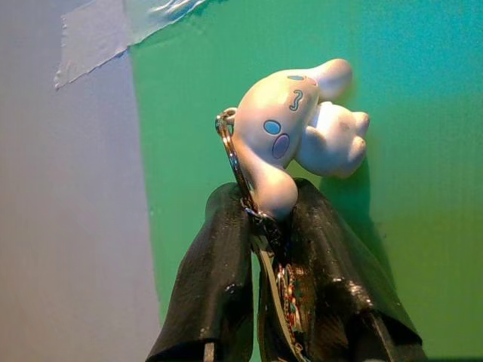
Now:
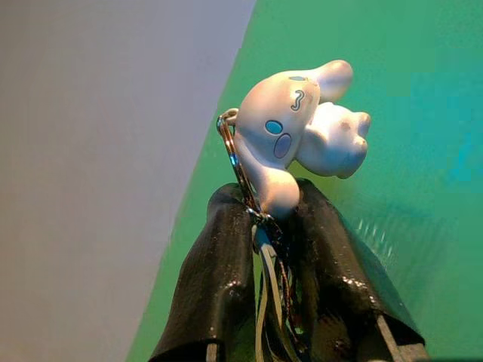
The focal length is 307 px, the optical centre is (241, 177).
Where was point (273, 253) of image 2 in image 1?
moved
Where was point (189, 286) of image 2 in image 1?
on the gripper
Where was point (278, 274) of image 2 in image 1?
moved
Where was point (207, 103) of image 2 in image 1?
[132, 180]
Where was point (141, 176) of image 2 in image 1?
[108, 269]
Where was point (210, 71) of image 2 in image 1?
[122, 149]
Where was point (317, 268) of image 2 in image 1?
on the gripper
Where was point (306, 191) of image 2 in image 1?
on the gripper
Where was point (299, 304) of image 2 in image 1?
on the gripper
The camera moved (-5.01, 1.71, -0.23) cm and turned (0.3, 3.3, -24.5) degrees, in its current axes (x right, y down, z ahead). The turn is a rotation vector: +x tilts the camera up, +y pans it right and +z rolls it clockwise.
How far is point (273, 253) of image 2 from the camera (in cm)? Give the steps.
In image 1: it moved, so can't triangulate
Depth ≈ 8.2 cm
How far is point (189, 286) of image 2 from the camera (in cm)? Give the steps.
In image 1: it moves with the camera, so can't triangulate
Depth ≈ 6.2 cm
